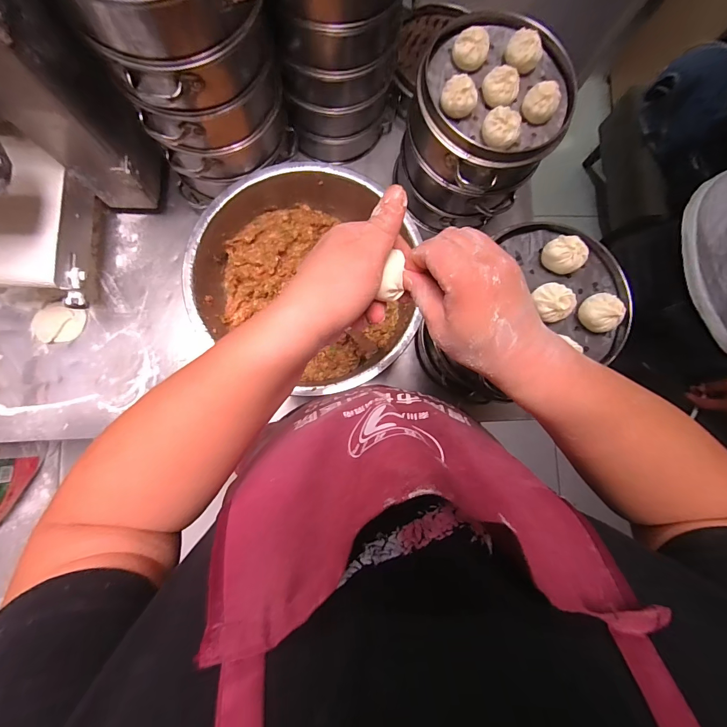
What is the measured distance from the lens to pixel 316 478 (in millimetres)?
257

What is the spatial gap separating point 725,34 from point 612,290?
1.72m

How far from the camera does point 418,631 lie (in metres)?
0.18

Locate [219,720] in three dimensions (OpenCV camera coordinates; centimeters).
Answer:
(-5.4, 13.3, 13.5)

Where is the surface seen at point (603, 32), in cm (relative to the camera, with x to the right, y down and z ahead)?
(50.4, -69.6, 76.1)

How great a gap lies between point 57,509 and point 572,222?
2.06m

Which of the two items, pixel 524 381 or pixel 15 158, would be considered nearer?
pixel 524 381

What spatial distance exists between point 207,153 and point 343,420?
16.21 inches

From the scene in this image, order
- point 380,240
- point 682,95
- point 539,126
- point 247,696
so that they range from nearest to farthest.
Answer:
point 247,696 < point 380,240 < point 539,126 < point 682,95

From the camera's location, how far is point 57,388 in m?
0.61

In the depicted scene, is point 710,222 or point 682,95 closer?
point 710,222

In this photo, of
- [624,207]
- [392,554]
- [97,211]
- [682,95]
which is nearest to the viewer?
[392,554]

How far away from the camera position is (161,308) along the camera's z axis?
0.63m

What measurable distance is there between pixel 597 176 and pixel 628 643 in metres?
2.05

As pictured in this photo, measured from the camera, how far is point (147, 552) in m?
0.25

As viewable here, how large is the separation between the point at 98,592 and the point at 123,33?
1.590 feet

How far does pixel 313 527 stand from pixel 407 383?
0.45 metres

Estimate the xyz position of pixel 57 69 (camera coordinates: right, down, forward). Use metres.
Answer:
(-0.337, -0.323, 0.398)

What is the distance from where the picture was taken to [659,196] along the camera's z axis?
1312mm

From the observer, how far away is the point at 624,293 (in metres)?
0.42

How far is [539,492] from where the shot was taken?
0.26 meters

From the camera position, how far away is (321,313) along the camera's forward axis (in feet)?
0.81

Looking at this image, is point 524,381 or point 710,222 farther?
point 710,222
